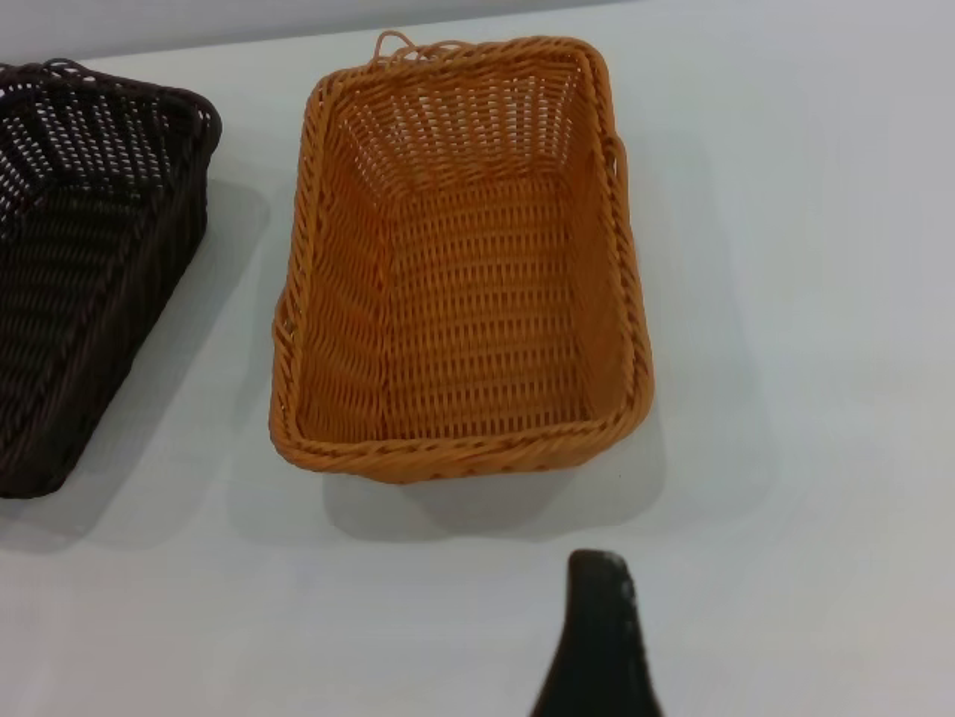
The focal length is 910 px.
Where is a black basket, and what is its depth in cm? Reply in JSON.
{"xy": [82, 269], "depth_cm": 63.9}
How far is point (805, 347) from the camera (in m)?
0.530
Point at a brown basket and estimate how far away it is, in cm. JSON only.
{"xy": [464, 269], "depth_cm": 58.9}
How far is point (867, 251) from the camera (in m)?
0.551
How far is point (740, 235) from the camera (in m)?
0.573
